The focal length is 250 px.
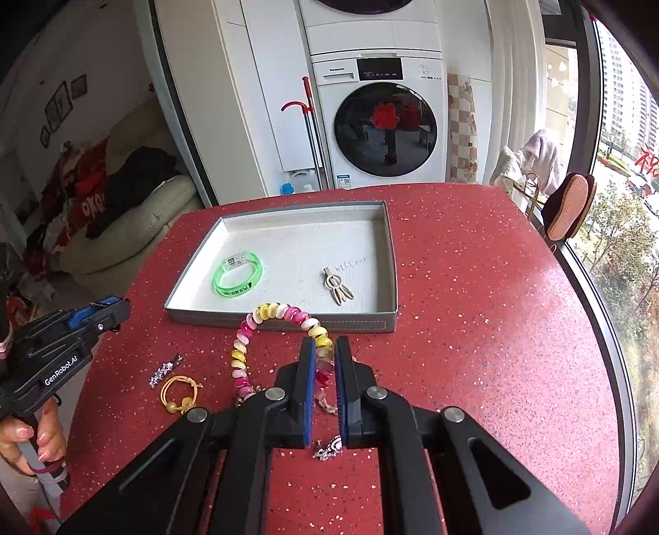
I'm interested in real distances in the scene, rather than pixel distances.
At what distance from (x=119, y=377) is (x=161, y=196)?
2.932ft

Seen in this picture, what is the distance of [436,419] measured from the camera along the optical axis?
6.3cm

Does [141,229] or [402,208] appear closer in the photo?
[402,208]

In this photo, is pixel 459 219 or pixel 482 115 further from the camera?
pixel 482 115

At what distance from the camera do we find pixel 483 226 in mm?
349

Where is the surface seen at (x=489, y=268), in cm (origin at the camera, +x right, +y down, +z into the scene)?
(22.7, -1.8, 29.1)

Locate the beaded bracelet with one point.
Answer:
[241,350]

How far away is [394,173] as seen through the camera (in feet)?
3.87

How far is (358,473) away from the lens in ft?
0.55

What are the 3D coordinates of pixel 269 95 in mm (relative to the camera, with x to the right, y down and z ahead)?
(-258, -900, 968)

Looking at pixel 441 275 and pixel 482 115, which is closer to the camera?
pixel 441 275

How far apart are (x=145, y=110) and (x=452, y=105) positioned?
1750 millimetres

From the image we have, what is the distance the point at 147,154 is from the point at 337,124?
104.1cm

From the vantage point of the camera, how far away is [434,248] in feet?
1.10

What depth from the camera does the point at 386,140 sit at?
1053 mm

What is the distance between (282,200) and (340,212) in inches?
6.59

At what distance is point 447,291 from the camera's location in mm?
281

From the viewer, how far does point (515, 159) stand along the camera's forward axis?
22.06 inches
